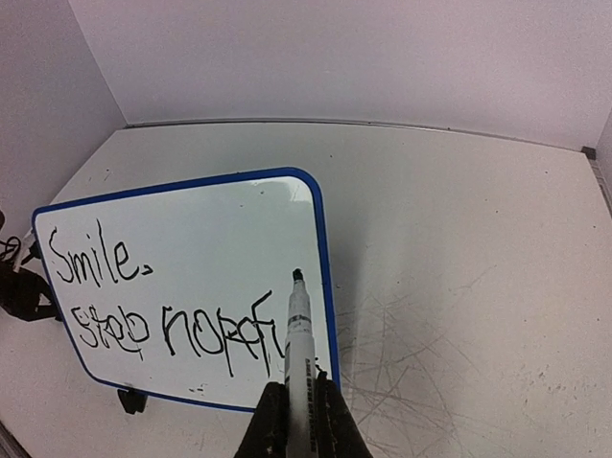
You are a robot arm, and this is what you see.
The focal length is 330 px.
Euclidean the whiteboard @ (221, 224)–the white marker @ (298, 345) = 0.139 metres
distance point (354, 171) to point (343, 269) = 0.177 metres
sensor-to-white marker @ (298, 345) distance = 0.102 metres
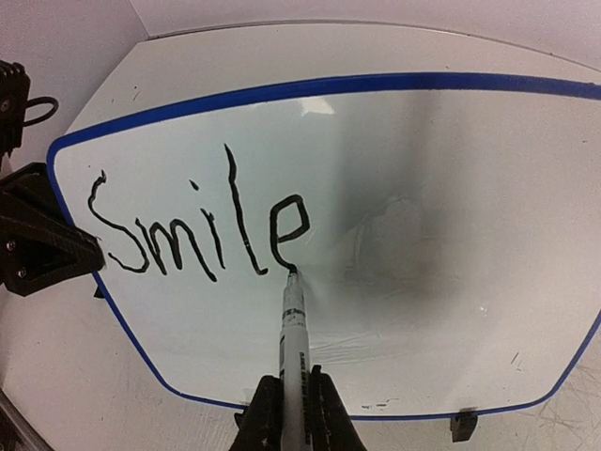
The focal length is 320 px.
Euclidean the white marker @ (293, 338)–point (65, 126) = 0.657 metres
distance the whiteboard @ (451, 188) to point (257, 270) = 0.087 metres
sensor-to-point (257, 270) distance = 0.142 metres
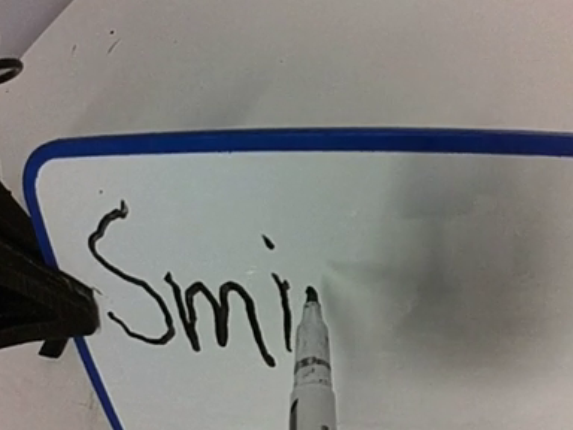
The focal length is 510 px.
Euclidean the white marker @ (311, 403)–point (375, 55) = 0.384 metres
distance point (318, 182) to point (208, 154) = 0.033 metres
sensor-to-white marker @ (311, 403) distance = 0.104 metres
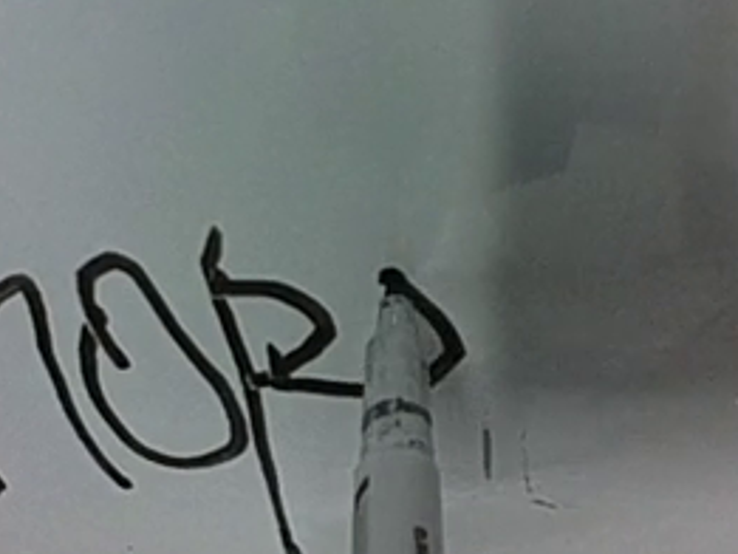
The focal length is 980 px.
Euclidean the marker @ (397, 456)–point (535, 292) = 0.039 metres
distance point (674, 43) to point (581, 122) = 0.016 metres
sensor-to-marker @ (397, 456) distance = 0.110 metres
